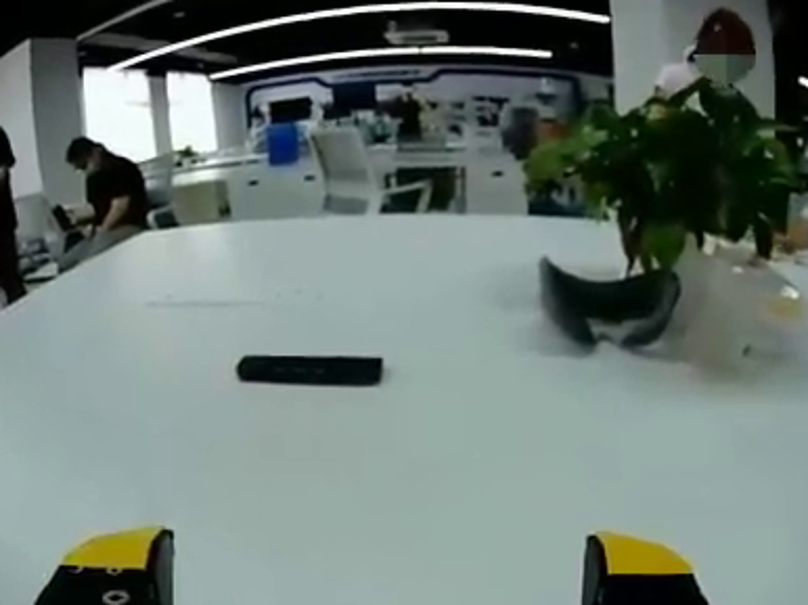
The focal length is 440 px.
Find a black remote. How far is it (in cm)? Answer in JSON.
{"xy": [302, 371], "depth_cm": 44.2}
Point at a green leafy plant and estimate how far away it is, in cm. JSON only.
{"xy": [693, 164], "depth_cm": 36.5}
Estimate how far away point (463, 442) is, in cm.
34.6
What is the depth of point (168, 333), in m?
0.56
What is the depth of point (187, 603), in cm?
21.3
